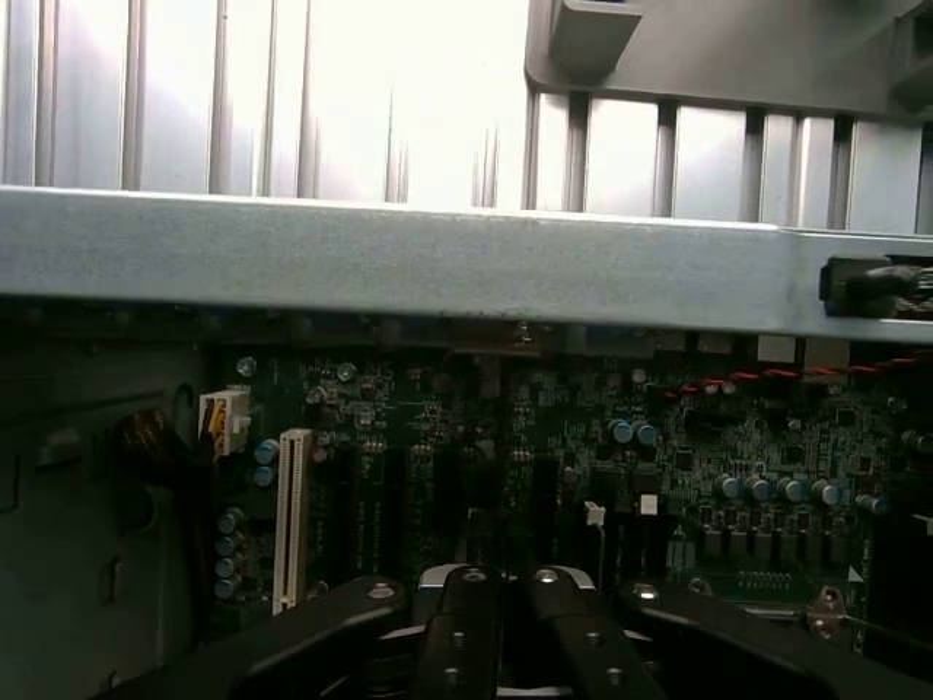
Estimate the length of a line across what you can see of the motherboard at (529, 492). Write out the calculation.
Real span ≈ 27.7 cm
Opposite edges: (220, 490), (885, 496)
Span in pixels = √((885 - 220)² + (496 - 490)²) = 665 px
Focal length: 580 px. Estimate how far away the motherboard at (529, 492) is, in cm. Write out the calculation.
Depth = focal length × real span / span in pixels = 580 × 27.7 / 665 = 24.2 cm
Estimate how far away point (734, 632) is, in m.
0.090
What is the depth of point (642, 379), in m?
0.226
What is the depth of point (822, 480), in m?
0.236
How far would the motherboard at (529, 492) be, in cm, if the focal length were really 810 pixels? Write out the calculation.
Depth = focal length × real span / span in pixels = 810 × 27.7 / 665 = 33.7 cm
